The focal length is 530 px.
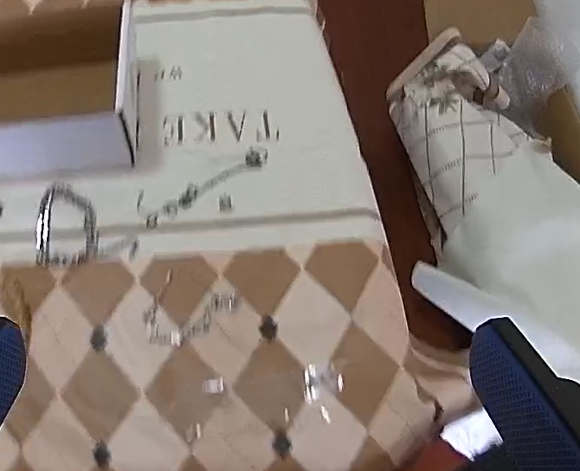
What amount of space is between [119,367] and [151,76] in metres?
0.26

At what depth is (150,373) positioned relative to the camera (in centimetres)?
35.4

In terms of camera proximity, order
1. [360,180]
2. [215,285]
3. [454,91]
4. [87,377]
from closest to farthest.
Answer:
[87,377], [215,285], [360,180], [454,91]

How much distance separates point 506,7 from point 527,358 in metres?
0.92

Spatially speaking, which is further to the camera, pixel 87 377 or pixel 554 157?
pixel 554 157

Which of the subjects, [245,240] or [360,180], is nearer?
[245,240]

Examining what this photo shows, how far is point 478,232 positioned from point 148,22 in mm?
502

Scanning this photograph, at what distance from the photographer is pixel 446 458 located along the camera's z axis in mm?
794

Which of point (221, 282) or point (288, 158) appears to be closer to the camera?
point (221, 282)

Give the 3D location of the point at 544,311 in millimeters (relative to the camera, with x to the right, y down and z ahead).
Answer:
(339, 108, 655)

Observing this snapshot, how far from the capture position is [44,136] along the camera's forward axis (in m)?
0.36

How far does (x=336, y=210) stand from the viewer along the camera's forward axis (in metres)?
0.42

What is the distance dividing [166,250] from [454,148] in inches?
19.80

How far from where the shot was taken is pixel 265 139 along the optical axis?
0.44 meters

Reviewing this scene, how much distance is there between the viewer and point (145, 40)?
1.539 feet

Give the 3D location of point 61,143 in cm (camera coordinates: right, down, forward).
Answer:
(-17.0, -6.7, 37.0)

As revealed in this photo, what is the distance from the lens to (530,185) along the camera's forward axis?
742mm

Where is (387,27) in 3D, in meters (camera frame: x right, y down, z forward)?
(0.227, -0.463, 1.130)

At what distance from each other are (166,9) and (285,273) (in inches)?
11.48

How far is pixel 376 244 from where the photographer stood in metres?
0.41

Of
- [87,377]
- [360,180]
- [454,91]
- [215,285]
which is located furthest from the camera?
[454,91]

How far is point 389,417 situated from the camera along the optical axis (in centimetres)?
36.0

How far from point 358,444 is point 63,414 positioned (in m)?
0.20
